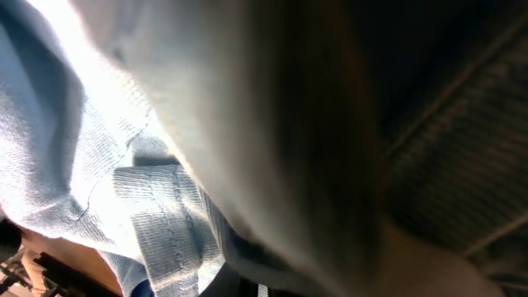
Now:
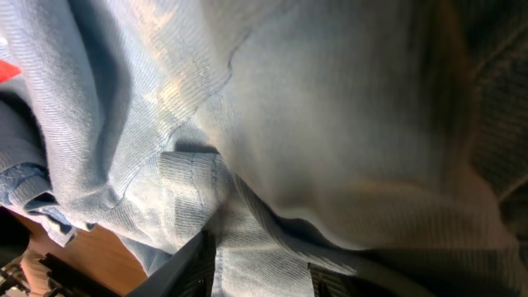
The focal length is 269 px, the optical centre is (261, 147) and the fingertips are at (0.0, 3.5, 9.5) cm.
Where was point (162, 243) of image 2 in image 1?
[134, 254]
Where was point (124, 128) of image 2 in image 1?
[78, 134]
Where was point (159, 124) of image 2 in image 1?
[116, 131]
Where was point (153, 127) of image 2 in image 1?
[109, 134]
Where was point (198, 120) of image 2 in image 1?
[155, 128]
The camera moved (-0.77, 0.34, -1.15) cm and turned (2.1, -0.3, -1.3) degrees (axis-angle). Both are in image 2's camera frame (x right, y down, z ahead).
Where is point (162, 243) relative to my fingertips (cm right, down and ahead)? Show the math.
Same point in image 1: (134, 254)
Lens distortion: small
Without the rotation = (134, 254) rotated by (-2.1, 0.3, 1.3) degrees = (131, 262)
Disparity in x = 131 - 162 = -31 px
Pixels from centre = 131 - 261 = -130 px
Depth = (focal length · move right - pixels from centre · move ahead) / disparity = (269 · (-0.77) - (-130) · (-1.15)) / (-31) = (-207.13 - 149.5) / (-31) = -356.63 / (-31) = 11.5 cm
Right of the camera = (x - centre x) · depth / focal length = (162 - 261) · 11.5 / 269 = -4.2 cm
Down from the camera = (y - centre y) · depth / focal length = (243 - 147) · 11.5 / 269 = 4.1 cm
Offset = (right, down, depth) - fingertips = (-4.2, 4.1, 11.5) - (0.0, 3.5, 9.5) = (-4.2, 0.6, 2.0) cm
Is that point where the fingertips would close? no
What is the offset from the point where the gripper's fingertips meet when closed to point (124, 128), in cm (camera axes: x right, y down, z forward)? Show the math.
Same point in image 1: (78, 134)
Lens distortion: small
Without the rotation = (78, 134) rotated by (-2.1, 0.3, 1.3) degrees = (81, 140)
Disparity in x = 81 - 124 = -43 px
Pixels from centre = 81 - 261 = -180 px
Depth = (focal length · move right - pixels from centre · move ahead) / disparity = (269 · (-0.77) - (-180) · (-1.15)) / (-43) = (-207.13 - 207) / (-43) = -414.13 / (-43) = 9.6 cm
Right of the camera = (x - centre x) · depth / focal length = (124 - 261) · 9.6 / 269 = -4.9 cm
Down from the camera = (y - centre y) · depth / focal length = (128 - 147) · 9.6 / 269 = -0.7 cm
Offset = (right, down, depth) - fingertips = (-4.9, -0.7, 9.6) - (0.0, 3.5, 9.5) = (-4.9, -4.2, 0.1) cm
Is that point where the fingertips would close? no
